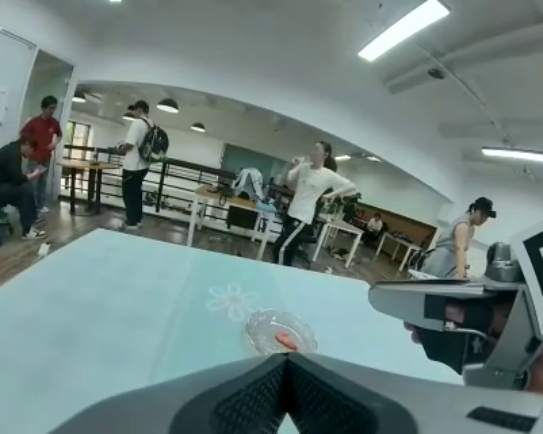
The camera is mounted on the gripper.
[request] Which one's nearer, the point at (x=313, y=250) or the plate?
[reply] plate
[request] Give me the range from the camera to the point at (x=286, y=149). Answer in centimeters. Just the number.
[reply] 525
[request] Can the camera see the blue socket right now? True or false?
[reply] False.
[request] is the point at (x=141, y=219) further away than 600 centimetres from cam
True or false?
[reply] False.
